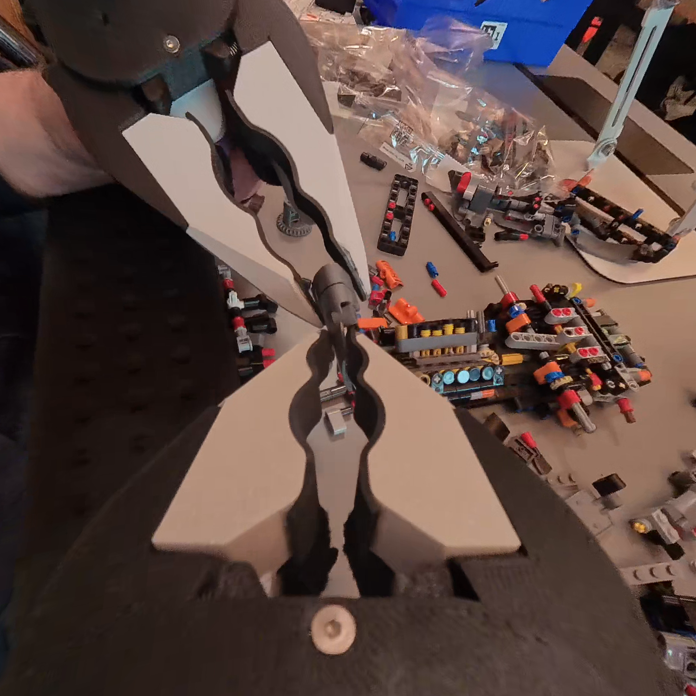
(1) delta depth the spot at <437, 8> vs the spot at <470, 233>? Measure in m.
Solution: The depth offset of the spot at <437, 8> relative to the spot at <470, 233> is 0.182 m.
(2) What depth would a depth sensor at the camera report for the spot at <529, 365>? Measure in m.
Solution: From the viewpoint of this photo, the spot at <529, 365> is 0.264 m away.
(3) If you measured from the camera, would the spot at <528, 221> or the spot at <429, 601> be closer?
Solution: Comparing how far the spot at <528, 221> and the spot at <429, 601> are from the camera, the nearer is the spot at <429, 601>.
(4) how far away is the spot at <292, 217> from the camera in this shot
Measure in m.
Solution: The distance from the camera to the spot at <292, 217> is 0.296 m.
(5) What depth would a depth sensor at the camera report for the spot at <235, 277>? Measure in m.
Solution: Along the camera's viewing axis, the spot at <235, 277> is 0.268 m out.
